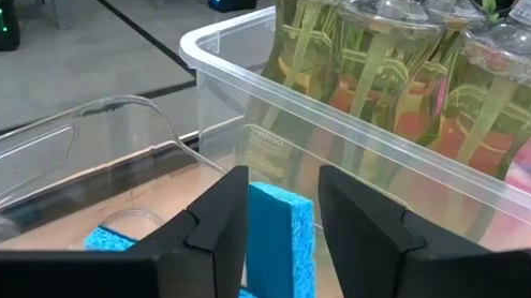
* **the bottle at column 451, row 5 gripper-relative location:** 107 mm right, 51 mm up and 121 mm forward
